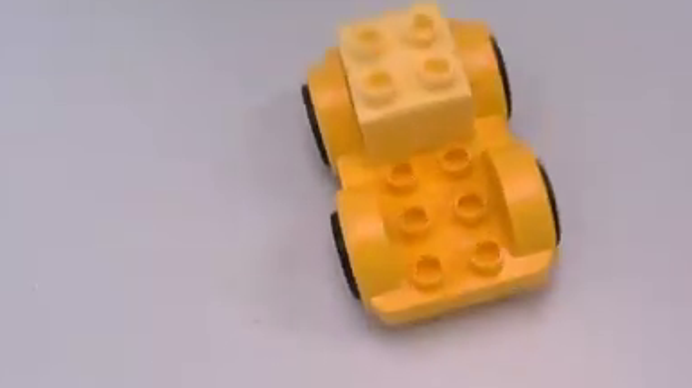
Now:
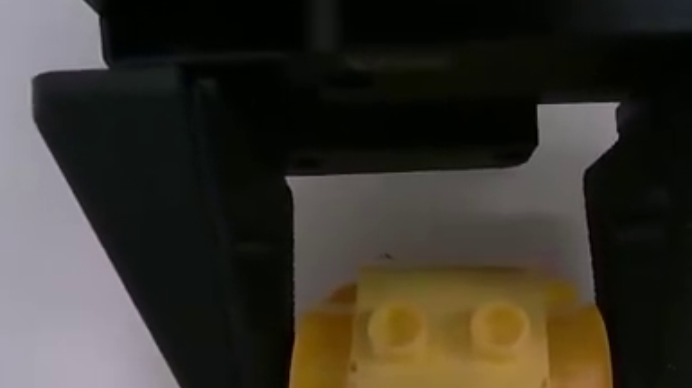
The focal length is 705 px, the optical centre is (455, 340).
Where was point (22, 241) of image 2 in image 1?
[133, 56]
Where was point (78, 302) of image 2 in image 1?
[185, 85]
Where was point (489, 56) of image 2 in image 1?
out of view
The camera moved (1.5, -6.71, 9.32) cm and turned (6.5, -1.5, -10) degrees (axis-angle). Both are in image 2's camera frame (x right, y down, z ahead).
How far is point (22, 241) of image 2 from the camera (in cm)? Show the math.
In image 1: (133, 56)
Lens distortion: small
Without the rotation = (133, 56) rotated by (-6.5, 1.5, 10) degrees = (212, 101)
Disparity in x = 212 − 22 = 190 px
Pixels from centre = 212 − 455 = -243 px
Depth = (focal length × move right − pixels from centre × move ahead) / disparity = (705 × 1.5 − (-243) × 9.32) / 190 = (1057.5 − (-2264.76)) / 190 = 3322.26 / 190 = 17.5 cm
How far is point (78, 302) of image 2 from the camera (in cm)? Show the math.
In image 1: (185, 85)
Lens distortion: small
Without the rotation = (185, 85) rotated by (-6.5, 1.5, 10) degrees = (255, 135)
Disparity in x = 255 − 78 = 177 px
Pixels from centre = 255 − 455 = -200 px
Depth = (focal length × move right − pixels from centre × move ahead) / disparity = (705 × 1.5 − (-200) × 9.32) / 177 = (1057.5 − (-1864)) / 177 = 2921.5 / 177 = 16.5 cm
